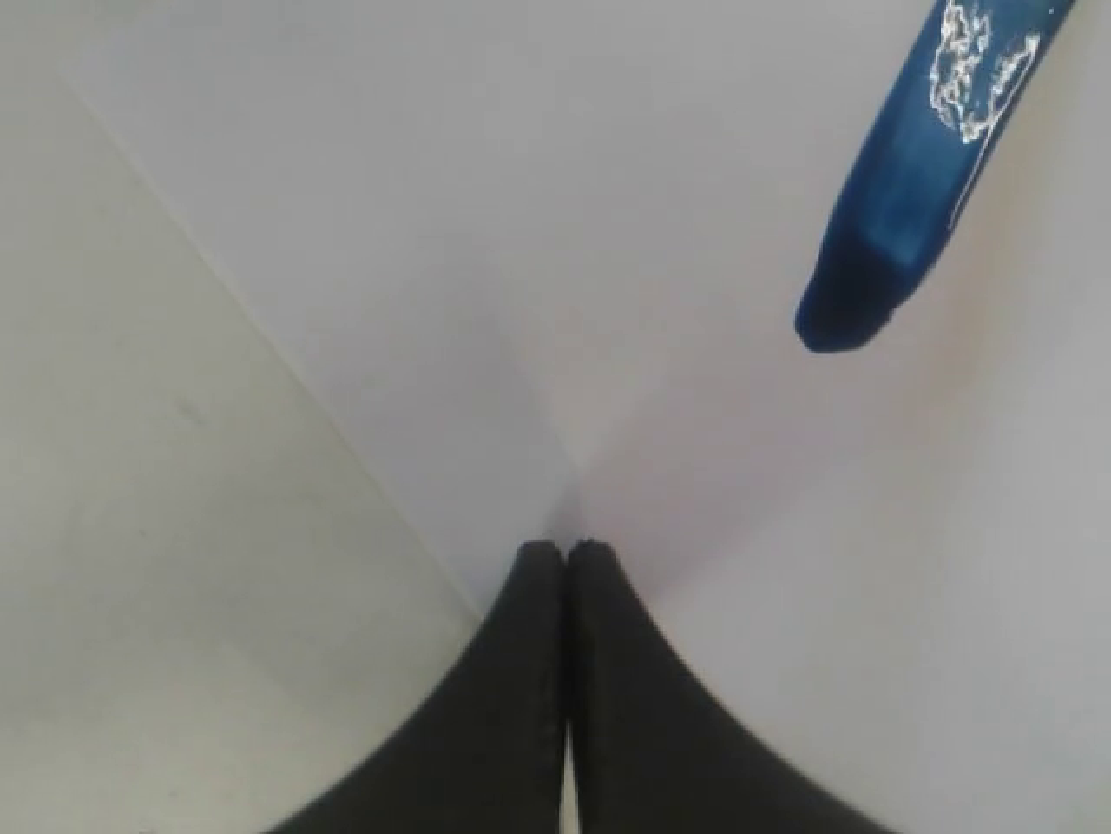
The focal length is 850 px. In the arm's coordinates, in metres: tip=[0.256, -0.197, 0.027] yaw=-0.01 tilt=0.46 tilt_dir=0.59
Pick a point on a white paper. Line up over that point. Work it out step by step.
White paper: pixel (518, 226)
Where the gripper would land: (538, 583)
Error right in the image ≈ -0.004 m
Error up in the image ≈ 0.053 m
Image right, in the arm's axes = (cos(yaw), sin(yaw)) = (cos(-0.01), sin(-0.01)) = (1.000, -0.010)
Image up, in the arm's axes = (-sin(yaw), cos(yaw)) = (0.010, 1.000)
Move = error right × image right + error up × image up = -0.004 × (1.000, -0.010) + 0.053 × (0.010, 1.000) = (-0.003, 0.053) m
Goal = tip + move = (0.256, -0.197) + (-0.003, 0.053) = (0.253, -0.144) m
Length of the move = √((-0.003)² + 0.053²) = 0.053 m
Lined up before the move (within 0.02 m)? 0.053 ≥ 0.02, so no
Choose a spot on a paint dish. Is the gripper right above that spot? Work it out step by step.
Paint dish: pixel (974, 59)
Where the gripper would land: (538, 583)
Error right in the image ≈ 0.079 m
Error up in the image ≈ 0.083 m
Image right, in the arm's axes = (cos(yaw), sin(yaw)) = (cos(-0.01), sin(-0.01)) = (1.000, -0.010)
Image up, in the arm's axes = (-sin(yaw), cos(yaw)) = (0.010, 1.000)
Move = error right × image right + error up × image up = 0.079 × (1.000, -0.010) + 0.083 × (0.010, 1.000) = (0.080, 0.082) m
Goal = tip + move = (0.256, -0.197) + (0.080, 0.082) = (0.336, -0.115) m
Length of the move = √(0.080² + 0.082²) = 0.115 m
Lined up (within 0.02 m)? 0.115 ≥ 0.02, so no
